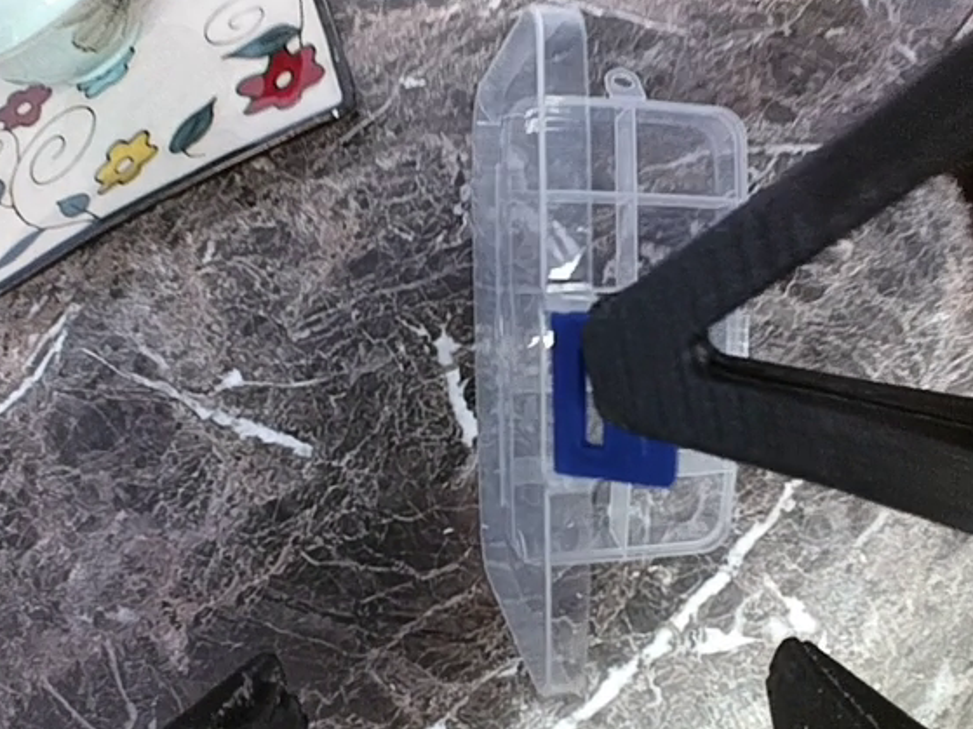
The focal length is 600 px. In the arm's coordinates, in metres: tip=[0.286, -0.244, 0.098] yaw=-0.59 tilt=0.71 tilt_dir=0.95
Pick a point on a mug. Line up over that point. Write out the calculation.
Mug: at (60, 13)
Where the gripper would land: (529, 625)
Offset right in the picture ≈ -0.192 m
Offset up in the picture ≈ 0.217 m
Picture right, in the arm's axes = (cos(yaw), sin(yaw)) = (cos(-0.59), sin(-0.59)) = (0.831, -0.556)
Picture up, in the arm's axes = (-sin(yaw), cos(yaw)) = (0.556, 0.831)
Move = offset right * picture right + offset up * picture up = -0.192 * (0.831, -0.556) + 0.217 * (0.556, 0.831) = (-0.039, 0.287) m
New position = tip + move = (0.286, -0.244) + (-0.039, 0.287) = (0.247, 0.043) m
Length of the move = sqrt((-0.039)^2 + 0.287^2) = 0.290 m
Lined up before the move (within 0.02 m)? 0.290 >= 0.02, so no
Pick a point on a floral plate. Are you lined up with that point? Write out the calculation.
Floral plate: at (75, 157)
Where the gripper would land: (529, 625)
Offset right in the picture ≈ -0.212 m
Offset up in the picture ≈ 0.188 m
Picture right, in the arm's axes = (cos(yaw), sin(yaw)) = (cos(-0.59), sin(-0.59)) = (0.831, -0.556)
Picture up, in the arm's axes = (-sin(yaw), cos(yaw)) = (0.556, 0.831)
Move = offset right * picture right + offset up * picture up = -0.212 * (0.831, -0.556) + 0.188 * (0.556, 0.831) = (-0.072, 0.274) m
New position = tip + move = (0.286, -0.244) + (-0.072, 0.274) = (0.214, 0.030) m
Length of the move = sqrt((-0.072)^2 + 0.274^2) = 0.283 m
Lined up (within 0.02 m)? 0.283 >= 0.02, so no
